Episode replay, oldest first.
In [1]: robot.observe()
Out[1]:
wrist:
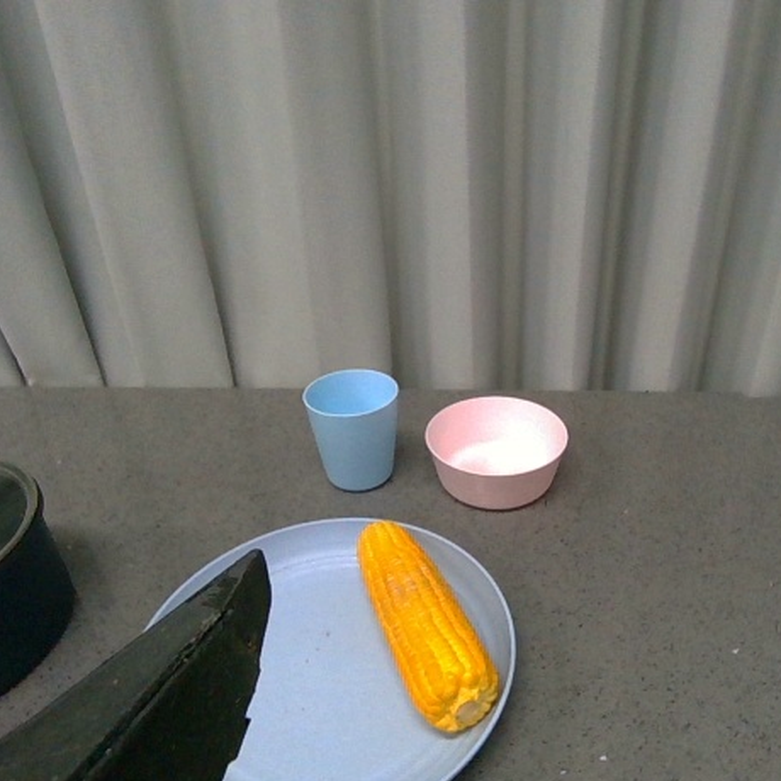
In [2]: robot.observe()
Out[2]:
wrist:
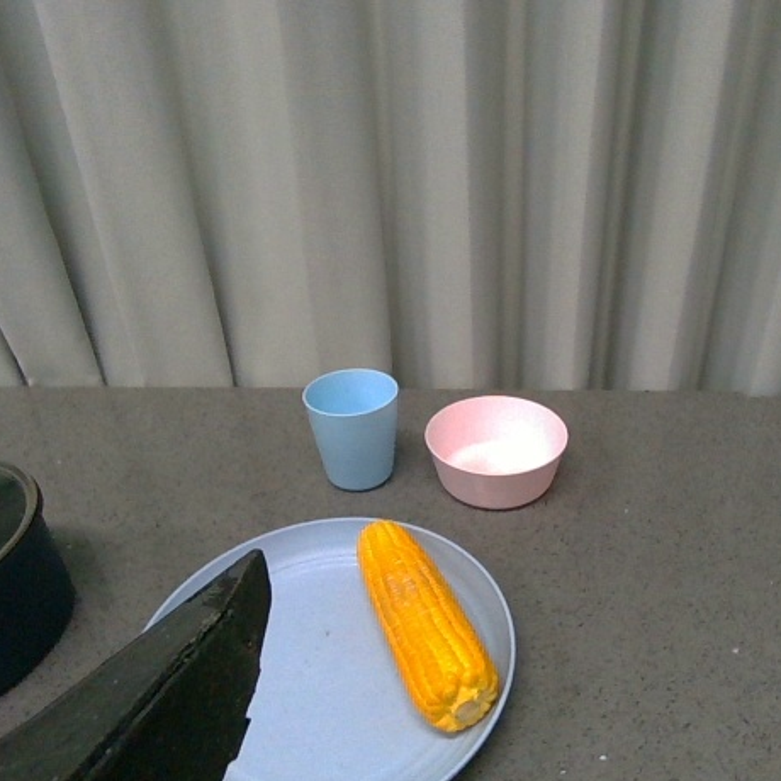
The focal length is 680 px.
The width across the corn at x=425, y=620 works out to 1.8 inches.
